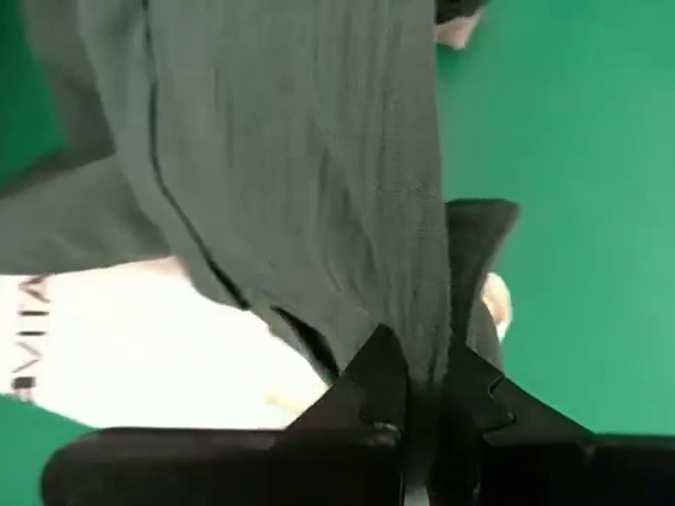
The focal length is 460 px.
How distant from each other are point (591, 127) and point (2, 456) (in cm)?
50.2

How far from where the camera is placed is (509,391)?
2.61 inches

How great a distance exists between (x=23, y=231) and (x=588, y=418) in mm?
409

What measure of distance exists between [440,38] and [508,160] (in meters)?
0.107

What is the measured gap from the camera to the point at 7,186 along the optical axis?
1.083 feet

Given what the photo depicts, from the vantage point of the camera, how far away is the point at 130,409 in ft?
1.043

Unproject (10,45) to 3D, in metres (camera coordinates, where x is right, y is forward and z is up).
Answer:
(-0.256, 0.363, 0.163)

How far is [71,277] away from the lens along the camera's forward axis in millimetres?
326

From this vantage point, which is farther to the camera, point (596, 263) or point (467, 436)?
point (596, 263)

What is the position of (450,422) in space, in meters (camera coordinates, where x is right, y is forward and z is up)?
(0.017, 0.066, -0.025)

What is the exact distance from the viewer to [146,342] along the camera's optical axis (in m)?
0.321

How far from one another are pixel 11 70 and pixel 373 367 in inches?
16.52

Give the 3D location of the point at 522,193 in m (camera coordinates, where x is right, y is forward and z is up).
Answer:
(0.138, 0.334, 0.044)

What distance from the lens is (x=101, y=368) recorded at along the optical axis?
31.9 cm

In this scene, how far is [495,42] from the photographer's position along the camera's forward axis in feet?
1.135

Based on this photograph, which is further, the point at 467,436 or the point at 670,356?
the point at 670,356

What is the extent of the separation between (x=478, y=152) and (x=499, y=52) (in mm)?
81

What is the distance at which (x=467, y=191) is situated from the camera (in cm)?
33.6

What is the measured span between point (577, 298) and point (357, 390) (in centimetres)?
31.1

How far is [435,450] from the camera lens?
0.075 m
